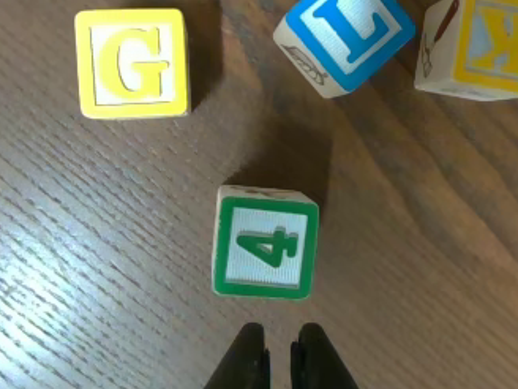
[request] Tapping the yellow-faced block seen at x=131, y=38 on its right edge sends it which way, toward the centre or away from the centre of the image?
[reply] away from the centre
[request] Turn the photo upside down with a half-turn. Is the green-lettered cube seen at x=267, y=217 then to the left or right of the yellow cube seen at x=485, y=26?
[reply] right
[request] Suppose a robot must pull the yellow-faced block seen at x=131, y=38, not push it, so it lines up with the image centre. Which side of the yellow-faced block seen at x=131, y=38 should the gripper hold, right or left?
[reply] right
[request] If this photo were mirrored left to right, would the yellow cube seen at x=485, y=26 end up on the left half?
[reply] yes
